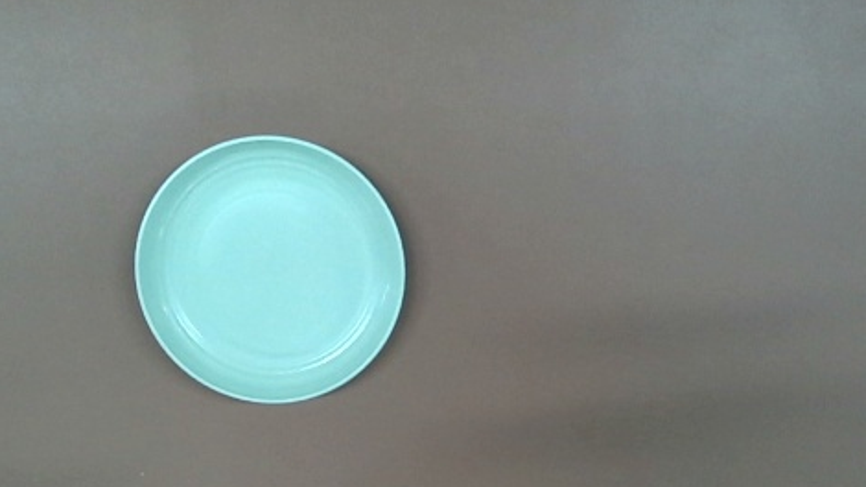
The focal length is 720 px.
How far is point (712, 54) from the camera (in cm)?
52.9
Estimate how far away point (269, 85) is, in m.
0.519
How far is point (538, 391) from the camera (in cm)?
58.7
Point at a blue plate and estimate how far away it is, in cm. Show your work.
Pixel: (266, 255)
Edge pixels: (135, 270), (404, 270)
Span in pixels = 404 - 135 = 269 px
Physical span: about 19.9 cm
Distance from the camera = focal length * physical span / span in pixels = 720 * 19.9 / 269 = 53.3 cm
